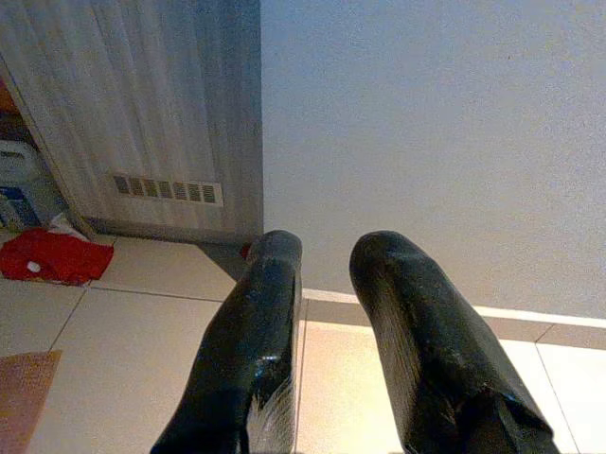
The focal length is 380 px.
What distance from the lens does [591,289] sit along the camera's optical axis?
74.2 centimetres

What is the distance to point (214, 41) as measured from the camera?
0.651 meters

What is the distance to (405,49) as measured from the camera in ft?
1.521

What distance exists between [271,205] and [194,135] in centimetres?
25.1

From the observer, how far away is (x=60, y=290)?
93.4 cm

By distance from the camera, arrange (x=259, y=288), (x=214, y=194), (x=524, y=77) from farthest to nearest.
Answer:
(x=214, y=194) → (x=524, y=77) → (x=259, y=288)

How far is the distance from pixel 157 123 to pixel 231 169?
0.176 meters

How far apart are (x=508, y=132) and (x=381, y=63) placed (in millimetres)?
206

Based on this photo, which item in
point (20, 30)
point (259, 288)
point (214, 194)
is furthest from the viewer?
point (214, 194)

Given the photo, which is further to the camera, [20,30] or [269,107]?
[20,30]

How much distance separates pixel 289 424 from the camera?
6.9 centimetres

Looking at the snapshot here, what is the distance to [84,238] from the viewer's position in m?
1.010

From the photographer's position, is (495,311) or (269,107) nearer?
(269,107)

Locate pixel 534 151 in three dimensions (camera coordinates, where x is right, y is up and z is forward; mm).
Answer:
(330, 104, 541)

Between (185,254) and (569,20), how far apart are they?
2.958 feet

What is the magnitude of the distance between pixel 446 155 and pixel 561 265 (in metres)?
0.345

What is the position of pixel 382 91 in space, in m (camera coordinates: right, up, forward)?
(0.105, 0.177, 0.505)

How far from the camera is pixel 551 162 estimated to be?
0.549 meters

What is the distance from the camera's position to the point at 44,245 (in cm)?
96.6

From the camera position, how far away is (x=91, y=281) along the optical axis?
0.952 m

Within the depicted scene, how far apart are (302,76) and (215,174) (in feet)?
1.331

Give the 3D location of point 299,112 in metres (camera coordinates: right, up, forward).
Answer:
(-0.005, 0.160, 0.543)

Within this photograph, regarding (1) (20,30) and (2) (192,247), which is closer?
(1) (20,30)
